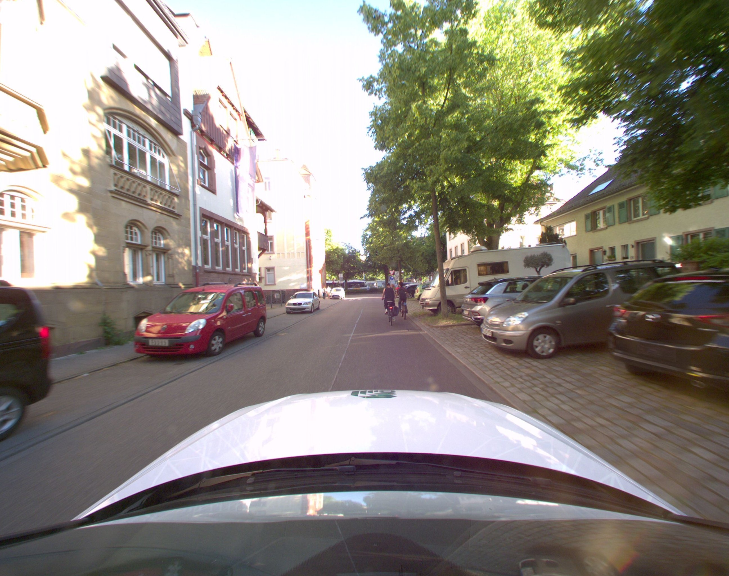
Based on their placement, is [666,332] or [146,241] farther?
[146,241]

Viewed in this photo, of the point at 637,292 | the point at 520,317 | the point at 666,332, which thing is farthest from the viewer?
the point at 520,317

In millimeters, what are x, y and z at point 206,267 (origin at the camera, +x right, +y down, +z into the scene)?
(-7870, -895, 13152)

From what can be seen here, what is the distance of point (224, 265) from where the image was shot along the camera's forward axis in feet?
47.7

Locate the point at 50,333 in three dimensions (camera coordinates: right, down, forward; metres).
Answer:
(-4.20, 0.62, 3.59)

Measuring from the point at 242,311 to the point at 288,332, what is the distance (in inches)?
103

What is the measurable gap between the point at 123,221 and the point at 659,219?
82.4ft

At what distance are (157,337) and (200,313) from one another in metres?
1.04

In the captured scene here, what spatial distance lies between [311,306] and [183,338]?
36.9ft

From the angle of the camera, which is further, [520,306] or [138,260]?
[138,260]

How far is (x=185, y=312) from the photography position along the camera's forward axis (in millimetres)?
6946

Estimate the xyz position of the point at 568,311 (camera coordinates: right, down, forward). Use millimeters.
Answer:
(3766, 464, 5165)

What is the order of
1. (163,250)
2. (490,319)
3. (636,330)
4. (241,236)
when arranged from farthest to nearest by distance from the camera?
(241,236) → (163,250) → (490,319) → (636,330)

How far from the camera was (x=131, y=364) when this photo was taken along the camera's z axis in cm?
618

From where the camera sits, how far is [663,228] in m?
15.1

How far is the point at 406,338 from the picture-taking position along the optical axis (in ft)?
26.9

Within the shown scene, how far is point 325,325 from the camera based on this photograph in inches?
459

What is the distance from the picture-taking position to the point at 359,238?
58.0 metres

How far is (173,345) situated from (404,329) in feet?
22.6

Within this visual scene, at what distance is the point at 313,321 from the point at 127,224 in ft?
25.8

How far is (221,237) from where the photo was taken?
1447cm

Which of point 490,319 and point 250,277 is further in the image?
point 250,277

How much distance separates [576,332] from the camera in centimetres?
517
